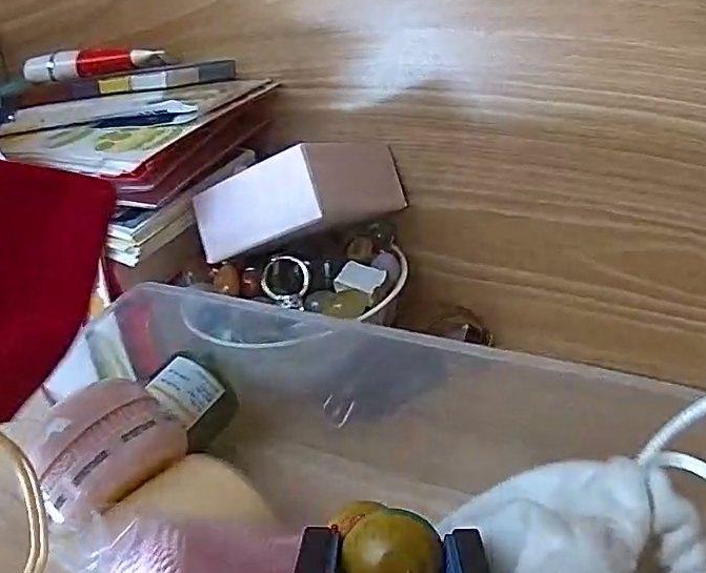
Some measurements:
Between point <137, 340> and point <39, 291>, the object deeper in the scene is point <137, 340>.
Point <342, 467> appears at a camera distance of 272 millimetres.
The picture puts point <132, 467> at a depth of 191 millimetres.
The nearer to the camera, of point <189, 479> and point <424, 433>, is point <189, 479>.
Point <210, 496> lies at roughly 200 millimetres from the camera.
A straight line from point <424, 433> to point <132, 467> would be 111 millimetres long.
